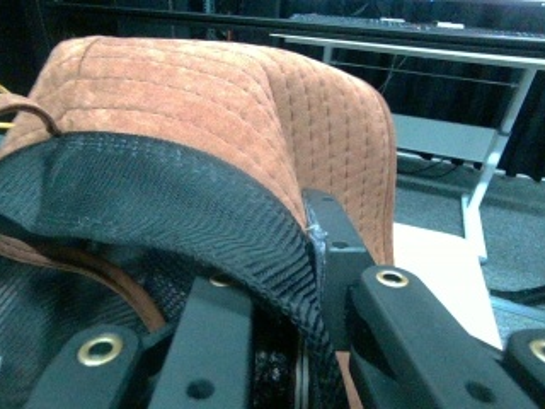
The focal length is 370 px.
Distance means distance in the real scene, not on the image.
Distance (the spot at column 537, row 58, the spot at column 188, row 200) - 47.1 inches
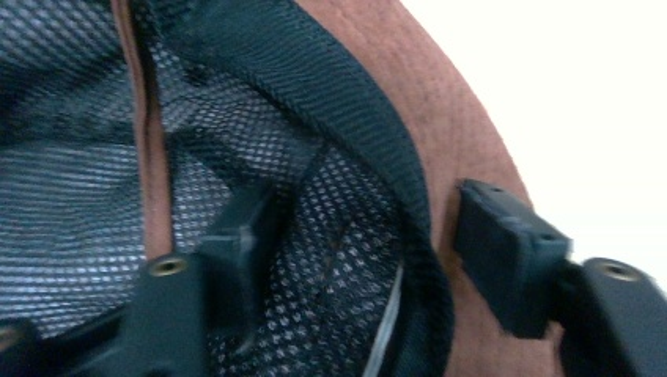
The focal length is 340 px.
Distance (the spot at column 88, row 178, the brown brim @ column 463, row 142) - 5.0 inches
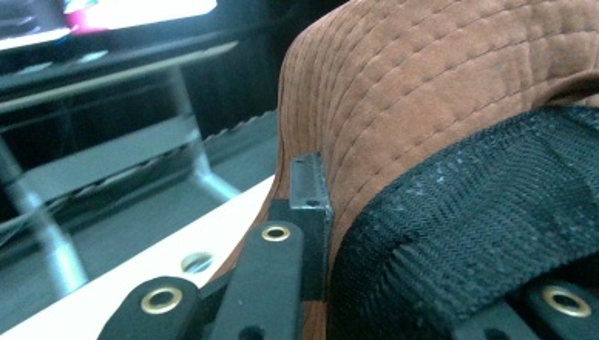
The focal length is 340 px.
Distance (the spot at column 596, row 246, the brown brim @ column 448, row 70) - 1.8 inches
